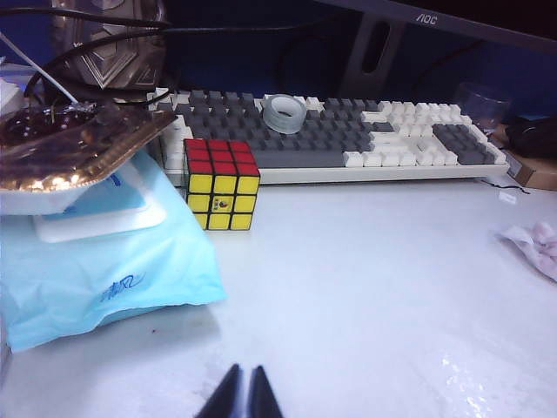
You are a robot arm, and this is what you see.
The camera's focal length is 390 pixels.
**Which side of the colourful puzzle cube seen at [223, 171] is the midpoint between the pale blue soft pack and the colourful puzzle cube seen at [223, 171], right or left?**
Left

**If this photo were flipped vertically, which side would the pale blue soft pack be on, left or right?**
Left

